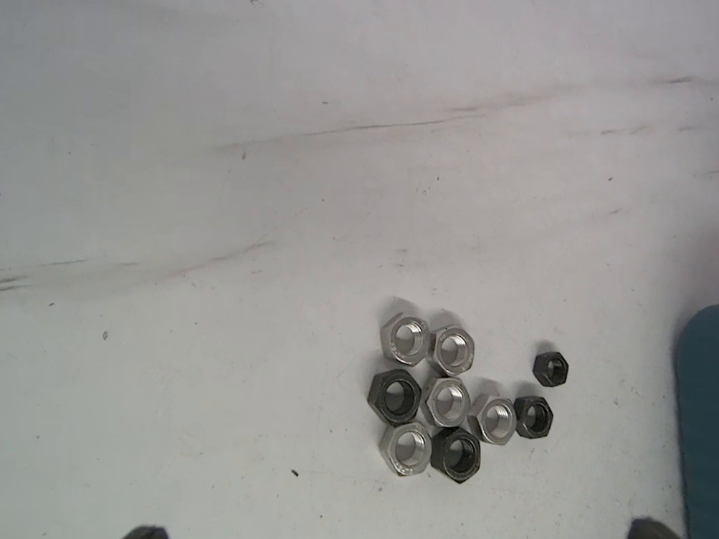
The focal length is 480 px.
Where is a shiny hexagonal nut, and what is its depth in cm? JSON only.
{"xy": [530, 406], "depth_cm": 27.0}
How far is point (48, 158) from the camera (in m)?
0.21
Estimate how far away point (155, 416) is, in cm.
20.9
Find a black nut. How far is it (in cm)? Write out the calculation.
Position in the image: (454, 441)
Opposite edges: (434, 437), (479, 468)
Span in the image = sqrt((479 - 434)**2 + (468 - 437)**2) = 55 px
Actual span ~ 2.9 cm
Depth = focal length * actual span / span in the image = 480 * 2.9 / 55 = 25.3 cm
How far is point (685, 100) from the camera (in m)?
0.37
